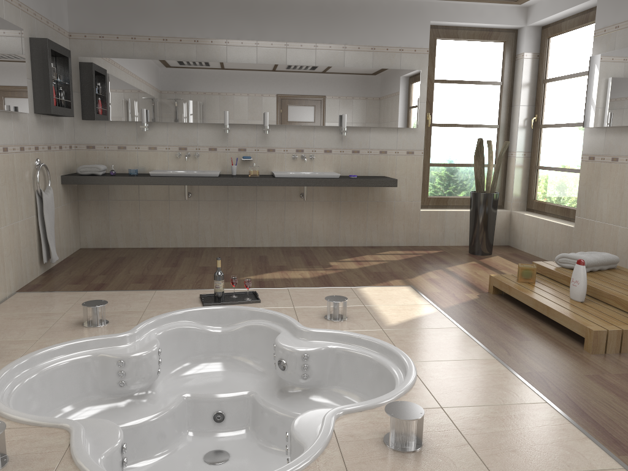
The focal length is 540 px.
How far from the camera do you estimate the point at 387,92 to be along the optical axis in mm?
5708

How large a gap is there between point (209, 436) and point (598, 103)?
401 centimetres

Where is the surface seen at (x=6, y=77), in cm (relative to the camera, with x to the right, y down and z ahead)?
(-207, -106, 367)

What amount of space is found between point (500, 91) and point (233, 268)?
3657 millimetres

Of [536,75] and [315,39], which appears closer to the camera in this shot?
[315,39]

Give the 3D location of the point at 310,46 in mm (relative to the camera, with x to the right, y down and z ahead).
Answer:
(-35, -1950, 5604)

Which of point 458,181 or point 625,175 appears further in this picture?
point 458,181

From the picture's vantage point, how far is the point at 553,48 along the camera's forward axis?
569cm

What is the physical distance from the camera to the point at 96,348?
3061 millimetres

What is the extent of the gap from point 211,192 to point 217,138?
22.2 inches

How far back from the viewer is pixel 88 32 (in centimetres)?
531

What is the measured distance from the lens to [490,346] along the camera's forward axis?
3.10 meters

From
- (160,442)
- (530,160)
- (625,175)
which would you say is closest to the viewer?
(160,442)

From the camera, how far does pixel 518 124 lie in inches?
238

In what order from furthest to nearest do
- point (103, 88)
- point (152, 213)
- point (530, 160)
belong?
point (530, 160) → point (152, 213) → point (103, 88)

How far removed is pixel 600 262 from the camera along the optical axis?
13.2ft

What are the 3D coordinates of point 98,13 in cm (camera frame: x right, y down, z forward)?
(-210, -216, 529)

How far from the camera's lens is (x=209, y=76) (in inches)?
214

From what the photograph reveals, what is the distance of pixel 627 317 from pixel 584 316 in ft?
0.82

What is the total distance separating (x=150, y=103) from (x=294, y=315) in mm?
2997

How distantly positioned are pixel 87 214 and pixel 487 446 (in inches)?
186

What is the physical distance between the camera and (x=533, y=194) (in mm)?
6061
